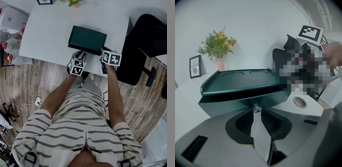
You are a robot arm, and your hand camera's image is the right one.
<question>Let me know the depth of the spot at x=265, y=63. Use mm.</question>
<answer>543 mm</answer>
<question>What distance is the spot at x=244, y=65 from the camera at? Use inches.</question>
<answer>18.6 in</answer>
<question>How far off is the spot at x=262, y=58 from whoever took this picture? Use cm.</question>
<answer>50.1 cm</answer>
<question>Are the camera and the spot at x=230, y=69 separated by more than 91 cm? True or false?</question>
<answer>false</answer>
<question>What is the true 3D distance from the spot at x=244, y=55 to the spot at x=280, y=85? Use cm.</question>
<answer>44.1 cm</answer>
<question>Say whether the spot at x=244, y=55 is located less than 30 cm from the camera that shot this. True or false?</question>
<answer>false</answer>
